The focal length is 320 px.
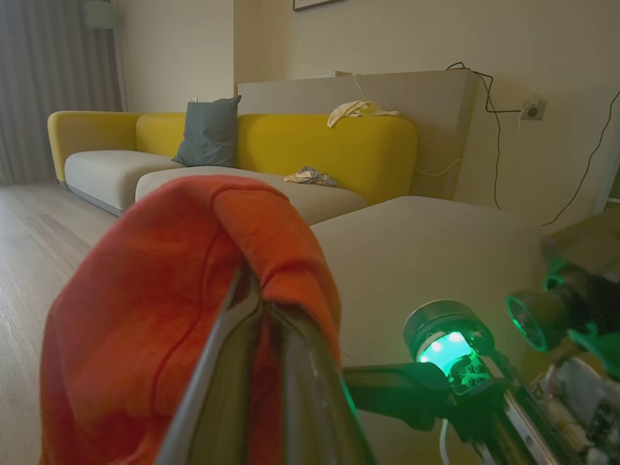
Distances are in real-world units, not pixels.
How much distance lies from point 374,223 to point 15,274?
135.5 cm

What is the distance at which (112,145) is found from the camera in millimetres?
2273

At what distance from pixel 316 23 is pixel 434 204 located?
1442mm

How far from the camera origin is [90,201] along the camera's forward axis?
1.87 meters

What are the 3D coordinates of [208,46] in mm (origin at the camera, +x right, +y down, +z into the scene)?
(-730, -1347, 2164)

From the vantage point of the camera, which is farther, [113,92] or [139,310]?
[113,92]

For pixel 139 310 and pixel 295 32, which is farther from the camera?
pixel 295 32

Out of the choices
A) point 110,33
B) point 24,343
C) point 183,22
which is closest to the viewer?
point 24,343

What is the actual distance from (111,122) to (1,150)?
1.00 m

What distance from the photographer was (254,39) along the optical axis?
214.0cm

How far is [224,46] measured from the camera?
208.5cm

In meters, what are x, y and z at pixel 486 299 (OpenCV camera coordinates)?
(0.295, 0.113, 0.565)

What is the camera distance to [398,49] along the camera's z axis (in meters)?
1.65

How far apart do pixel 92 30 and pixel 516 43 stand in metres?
3.26

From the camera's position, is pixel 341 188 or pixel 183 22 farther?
pixel 183 22

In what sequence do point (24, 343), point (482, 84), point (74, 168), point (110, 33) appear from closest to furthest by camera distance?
1. point (24, 343)
2. point (482, 84)
3. point (74, 168)
4. point (110, 33)

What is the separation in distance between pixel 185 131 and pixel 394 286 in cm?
168.9

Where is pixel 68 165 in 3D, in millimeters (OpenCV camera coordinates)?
(-1675, -464, 1997)

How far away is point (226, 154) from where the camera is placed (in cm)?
170.8

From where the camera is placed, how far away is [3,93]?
2.16m

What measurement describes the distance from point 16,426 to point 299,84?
182.0 centimetres

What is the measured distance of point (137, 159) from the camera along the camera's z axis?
180.2cm

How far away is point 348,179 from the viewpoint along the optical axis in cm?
143.0
